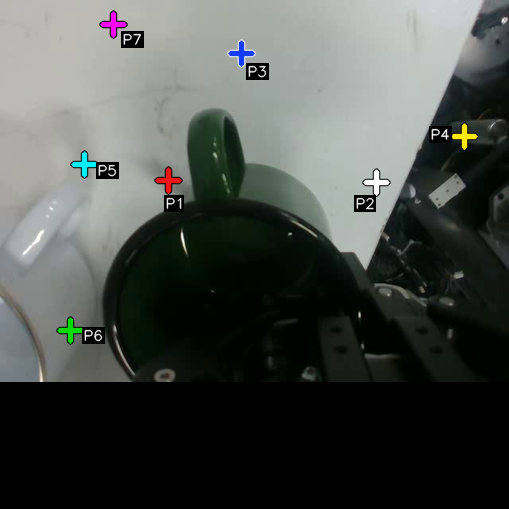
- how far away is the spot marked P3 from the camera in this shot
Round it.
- approx. 29 cm
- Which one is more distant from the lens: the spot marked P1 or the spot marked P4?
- the spot marked P4
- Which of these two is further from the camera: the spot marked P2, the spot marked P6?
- the spot marked P2
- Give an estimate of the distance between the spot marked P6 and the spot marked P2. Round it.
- approx. 20 cm
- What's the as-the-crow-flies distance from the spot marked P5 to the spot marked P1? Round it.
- approx. 5 cm
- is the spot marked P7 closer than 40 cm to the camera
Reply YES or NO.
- YES
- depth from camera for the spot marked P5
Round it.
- approx. 30 cm
